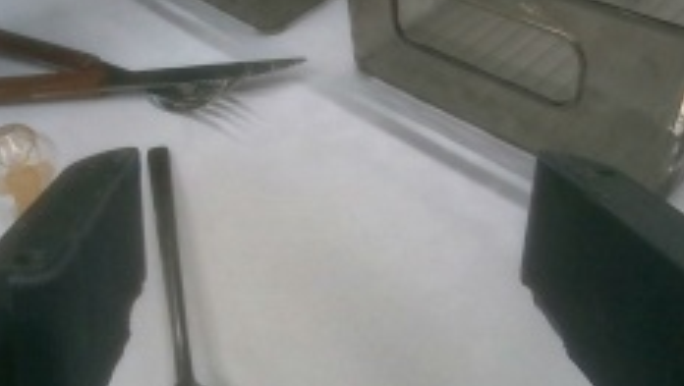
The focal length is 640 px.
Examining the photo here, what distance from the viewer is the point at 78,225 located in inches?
2.93

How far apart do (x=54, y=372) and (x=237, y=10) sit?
1.031 ft

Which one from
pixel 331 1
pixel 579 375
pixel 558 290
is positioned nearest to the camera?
pixel 558 290

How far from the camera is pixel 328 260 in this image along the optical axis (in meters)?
0.239

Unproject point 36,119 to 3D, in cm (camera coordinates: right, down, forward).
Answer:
(-15.9, -3.8, 31.8)

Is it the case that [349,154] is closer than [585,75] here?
No

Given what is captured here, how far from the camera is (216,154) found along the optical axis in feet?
0.934

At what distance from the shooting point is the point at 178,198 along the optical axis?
0.881 feet

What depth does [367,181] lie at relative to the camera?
265 millimetres

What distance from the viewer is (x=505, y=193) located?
0.254 m

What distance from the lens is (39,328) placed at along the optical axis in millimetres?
65

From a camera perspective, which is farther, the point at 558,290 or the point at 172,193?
the point at 172,193

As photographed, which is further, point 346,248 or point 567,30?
point 346,248

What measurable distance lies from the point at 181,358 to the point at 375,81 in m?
0.164

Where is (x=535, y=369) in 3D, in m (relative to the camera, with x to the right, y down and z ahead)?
(0.057, 0.053, 0.204)

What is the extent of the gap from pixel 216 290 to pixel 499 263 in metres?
0.101

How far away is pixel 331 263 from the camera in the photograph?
0.238m

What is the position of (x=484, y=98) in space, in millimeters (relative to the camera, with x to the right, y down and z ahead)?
(57, -38, 263)

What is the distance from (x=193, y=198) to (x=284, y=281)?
61 mm

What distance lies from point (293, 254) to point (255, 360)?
4.5cm

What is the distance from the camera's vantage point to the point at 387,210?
0.832 feet

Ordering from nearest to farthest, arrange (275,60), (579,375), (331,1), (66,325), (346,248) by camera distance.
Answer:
(66,325), (579,375), (346,248), (275,60), (331,1)

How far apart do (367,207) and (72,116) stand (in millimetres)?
167
